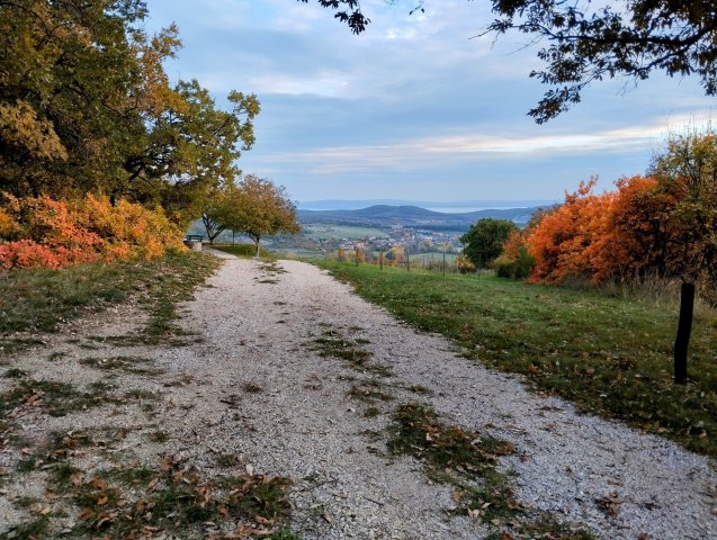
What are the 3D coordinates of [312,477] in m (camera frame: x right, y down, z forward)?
(-0.38, 1.69, 3.75)

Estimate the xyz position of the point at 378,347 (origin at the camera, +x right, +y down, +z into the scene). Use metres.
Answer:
(0.35, 1.33, 7.96)

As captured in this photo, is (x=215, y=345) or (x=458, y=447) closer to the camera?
(x=458, y=447)

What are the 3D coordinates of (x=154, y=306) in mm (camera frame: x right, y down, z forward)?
(-4262, 765, 9633)

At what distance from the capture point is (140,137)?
13078mm

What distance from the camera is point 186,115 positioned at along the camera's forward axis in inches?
666

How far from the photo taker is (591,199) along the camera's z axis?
18703 mm

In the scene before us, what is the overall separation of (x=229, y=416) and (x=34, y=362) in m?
2.93

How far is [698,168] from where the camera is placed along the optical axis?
13102mm

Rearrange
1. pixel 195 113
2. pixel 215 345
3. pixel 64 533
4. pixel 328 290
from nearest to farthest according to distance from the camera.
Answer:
1. pixel 64 533
2. pixel 215 345
3. pixel 328 290
4. pixel 195 113

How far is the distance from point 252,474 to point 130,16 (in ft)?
41.8

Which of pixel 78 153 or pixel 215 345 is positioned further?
pixel 78 153

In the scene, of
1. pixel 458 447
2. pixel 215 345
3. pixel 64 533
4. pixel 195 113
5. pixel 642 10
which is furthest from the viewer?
pixel 195 113

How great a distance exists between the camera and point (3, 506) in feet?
10.2

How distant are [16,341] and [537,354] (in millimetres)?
7752

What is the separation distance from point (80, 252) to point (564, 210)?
1763 cm

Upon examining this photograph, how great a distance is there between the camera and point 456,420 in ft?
16.6

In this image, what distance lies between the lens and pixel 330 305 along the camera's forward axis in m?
11.7

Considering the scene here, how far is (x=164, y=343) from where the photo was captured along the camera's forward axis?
7293mm

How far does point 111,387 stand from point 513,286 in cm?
1633

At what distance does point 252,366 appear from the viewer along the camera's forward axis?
6.54 meters

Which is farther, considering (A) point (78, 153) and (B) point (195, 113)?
(B) point (195, 113)

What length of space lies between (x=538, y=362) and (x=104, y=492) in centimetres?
595
